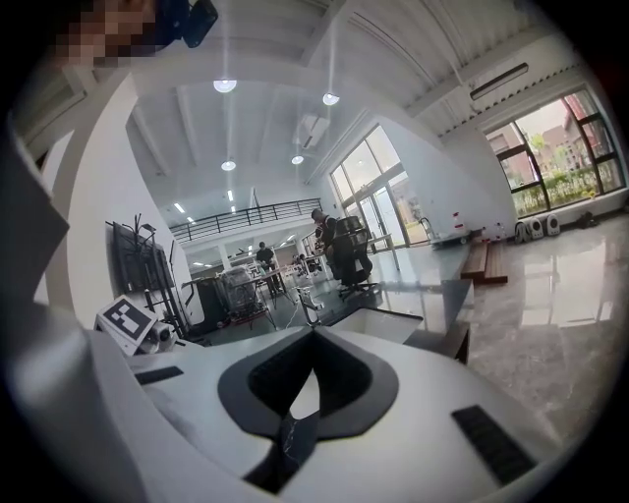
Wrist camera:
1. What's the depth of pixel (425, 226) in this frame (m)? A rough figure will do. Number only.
3.31
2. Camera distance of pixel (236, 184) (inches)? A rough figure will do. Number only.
195
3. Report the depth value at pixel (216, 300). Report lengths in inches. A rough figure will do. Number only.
90
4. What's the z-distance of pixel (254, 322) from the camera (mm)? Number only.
2139
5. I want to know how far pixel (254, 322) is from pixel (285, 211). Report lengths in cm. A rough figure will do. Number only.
455
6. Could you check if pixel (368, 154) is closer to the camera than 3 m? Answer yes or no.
no
